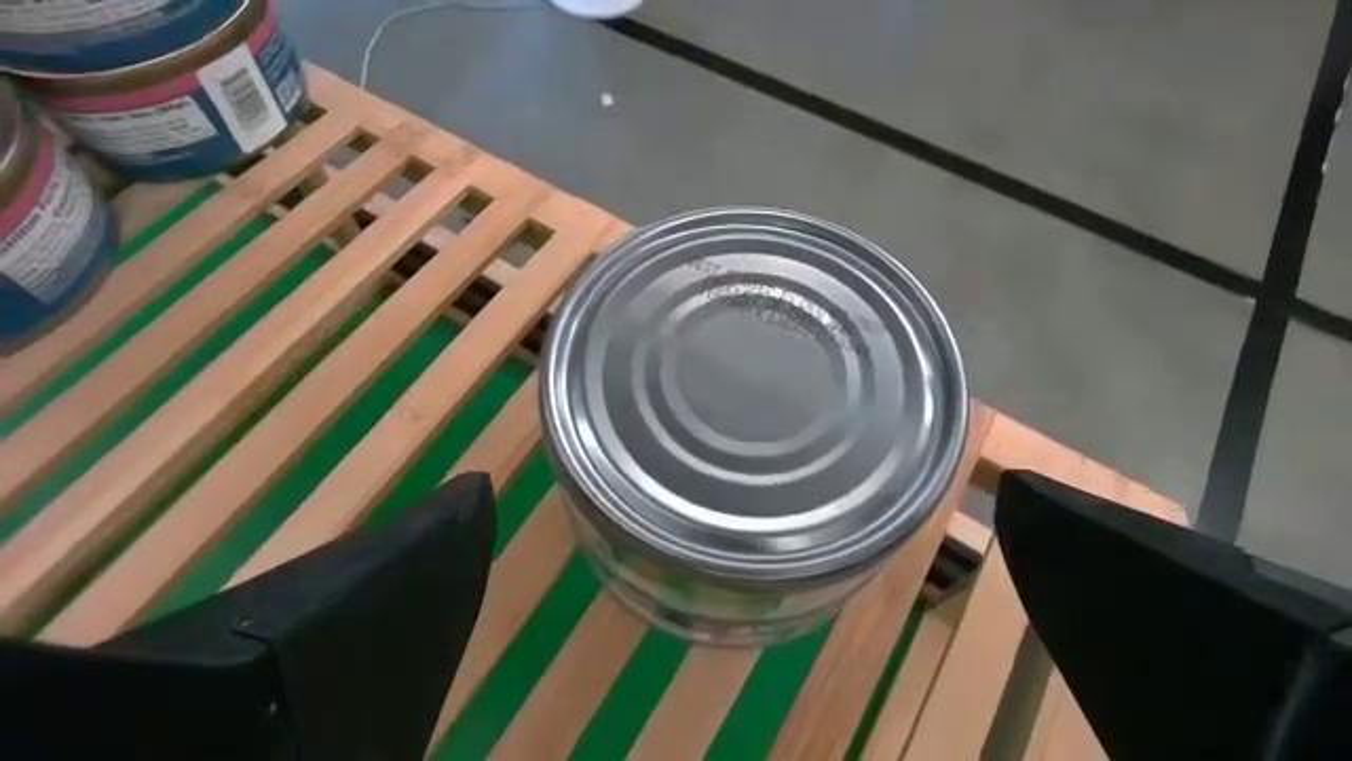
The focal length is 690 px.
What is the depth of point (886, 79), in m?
1.828
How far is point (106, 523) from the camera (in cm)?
17.8
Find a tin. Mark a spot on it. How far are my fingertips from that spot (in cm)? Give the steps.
Where the fingertips would meet: pixel (751, 499), depth ≈ 10.9 cm
Tin: pixel (176, 115), depth ≈ 21.3 cm
Forward = object depth - fingertip depth = 21.3 - 10.9 = 10.4 cm
Right of the fingertips ≈ -17.1 cm
Down from the fingertips ≈ -10.3 cm
Straight-line distance = √(forward² + right² + down²) = √(10.4² + (-17.1)² + (-10.3)²) = 22.5 cm
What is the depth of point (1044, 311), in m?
1.437
